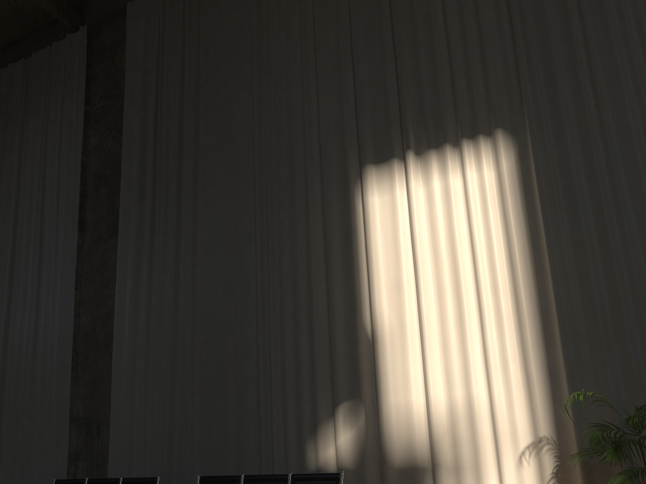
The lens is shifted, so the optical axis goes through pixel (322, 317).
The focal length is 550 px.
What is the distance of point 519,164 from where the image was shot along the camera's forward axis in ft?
19.9

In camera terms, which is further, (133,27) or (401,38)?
(133,27)

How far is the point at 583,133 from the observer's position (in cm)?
579

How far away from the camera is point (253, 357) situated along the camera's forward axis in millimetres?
7164

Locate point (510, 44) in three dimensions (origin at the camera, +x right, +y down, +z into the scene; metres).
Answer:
(2.15, -3.12, 6.34)

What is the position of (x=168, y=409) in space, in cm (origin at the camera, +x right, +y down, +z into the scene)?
(-211, 127, 754)

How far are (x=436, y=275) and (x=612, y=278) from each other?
176cm

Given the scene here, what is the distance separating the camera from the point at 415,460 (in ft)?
19.5

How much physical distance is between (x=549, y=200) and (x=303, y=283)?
2.99 m

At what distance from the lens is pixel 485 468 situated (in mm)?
5609

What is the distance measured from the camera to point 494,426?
18.5ft

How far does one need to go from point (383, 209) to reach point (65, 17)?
752cm

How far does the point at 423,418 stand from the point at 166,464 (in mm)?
3563

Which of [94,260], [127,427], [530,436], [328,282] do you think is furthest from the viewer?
[94,260]

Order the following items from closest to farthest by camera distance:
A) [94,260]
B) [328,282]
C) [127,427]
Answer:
[328,282] → [127,427] → [94,260]

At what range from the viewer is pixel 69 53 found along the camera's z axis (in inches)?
397

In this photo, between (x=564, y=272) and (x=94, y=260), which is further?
(x=94, y=260)

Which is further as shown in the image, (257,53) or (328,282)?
(257,53)

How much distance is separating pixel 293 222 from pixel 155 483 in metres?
3.62

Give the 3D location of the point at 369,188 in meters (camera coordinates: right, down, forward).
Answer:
(0.57, -1.56, 6.76)

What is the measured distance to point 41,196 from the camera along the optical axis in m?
9.66

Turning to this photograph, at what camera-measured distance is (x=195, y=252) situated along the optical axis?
788 centimetres

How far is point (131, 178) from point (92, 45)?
3.26m
